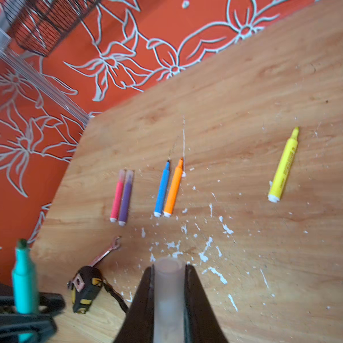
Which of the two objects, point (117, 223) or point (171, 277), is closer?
point (171, 277)

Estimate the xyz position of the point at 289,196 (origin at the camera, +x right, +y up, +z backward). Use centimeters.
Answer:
(16.8, -3.3, -27.6)

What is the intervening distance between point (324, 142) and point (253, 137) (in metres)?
0.104

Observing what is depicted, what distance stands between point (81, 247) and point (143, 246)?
0.206 meters

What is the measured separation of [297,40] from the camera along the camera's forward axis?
397 millimetres

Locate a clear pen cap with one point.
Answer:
[168,303]

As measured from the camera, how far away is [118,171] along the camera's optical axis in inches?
21.70

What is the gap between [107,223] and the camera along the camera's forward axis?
0.474 meters

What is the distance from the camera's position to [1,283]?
185mm

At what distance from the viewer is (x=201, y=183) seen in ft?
1.216

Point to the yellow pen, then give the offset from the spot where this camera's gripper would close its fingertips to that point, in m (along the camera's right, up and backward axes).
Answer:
[283, 165], offset (0.169, 0.056, -0.190)

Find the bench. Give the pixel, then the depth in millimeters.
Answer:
[318,74], 336 millimeters

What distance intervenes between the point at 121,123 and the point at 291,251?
1.981ft

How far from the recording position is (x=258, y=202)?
29.7cm

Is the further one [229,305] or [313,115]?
[313,115]

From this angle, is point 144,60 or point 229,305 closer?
point 229,305

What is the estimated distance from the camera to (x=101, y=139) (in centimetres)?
71.3

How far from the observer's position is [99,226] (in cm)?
48.8

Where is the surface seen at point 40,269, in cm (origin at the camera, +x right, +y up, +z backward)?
(-37.1, -25.9, -54.9)

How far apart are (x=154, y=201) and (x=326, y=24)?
48.2 centimetres
